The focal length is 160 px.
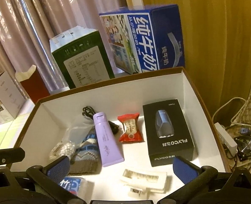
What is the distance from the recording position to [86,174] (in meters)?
0.294

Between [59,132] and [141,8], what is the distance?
38.9cm

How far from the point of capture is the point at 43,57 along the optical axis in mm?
1295

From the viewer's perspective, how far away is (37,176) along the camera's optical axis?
68 millimetres

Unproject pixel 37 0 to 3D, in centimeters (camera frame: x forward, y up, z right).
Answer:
(96.9, 88.5, -71.8)

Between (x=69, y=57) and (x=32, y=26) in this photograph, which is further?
(x=32, y=26)

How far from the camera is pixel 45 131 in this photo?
349 millimetres

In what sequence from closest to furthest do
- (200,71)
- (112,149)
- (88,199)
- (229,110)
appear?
(88,199) → (112,149) → (200,71) → (229,110)

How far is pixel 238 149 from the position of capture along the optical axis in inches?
20.52

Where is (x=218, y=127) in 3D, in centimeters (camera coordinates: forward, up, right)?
(58.0, -9.5, 39.2)

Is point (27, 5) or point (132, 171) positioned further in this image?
point (27, 5)

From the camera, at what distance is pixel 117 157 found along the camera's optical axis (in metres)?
0.302

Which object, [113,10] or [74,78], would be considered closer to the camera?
[74,78]

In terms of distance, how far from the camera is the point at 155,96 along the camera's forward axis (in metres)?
0.336

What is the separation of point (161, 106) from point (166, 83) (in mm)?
49

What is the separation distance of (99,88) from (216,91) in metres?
0.562

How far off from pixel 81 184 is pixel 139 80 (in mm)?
230

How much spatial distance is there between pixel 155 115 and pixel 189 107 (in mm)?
71

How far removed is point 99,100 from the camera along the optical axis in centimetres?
34.9

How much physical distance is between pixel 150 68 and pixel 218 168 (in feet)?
1.010

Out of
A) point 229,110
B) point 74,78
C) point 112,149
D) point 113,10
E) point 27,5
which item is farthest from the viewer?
point 27,5

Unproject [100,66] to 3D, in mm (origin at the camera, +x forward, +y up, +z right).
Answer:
(407, 93, -64)

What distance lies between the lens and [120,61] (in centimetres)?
55.7
